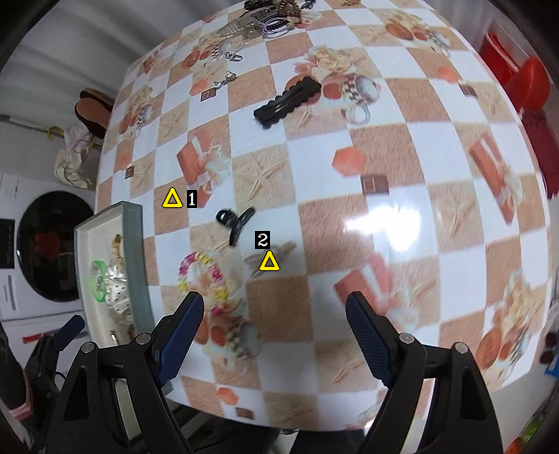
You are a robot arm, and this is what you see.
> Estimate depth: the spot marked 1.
25.0 centimeters
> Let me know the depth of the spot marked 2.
20.6 centimeters
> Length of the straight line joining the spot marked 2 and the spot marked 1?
15.2 centimeters
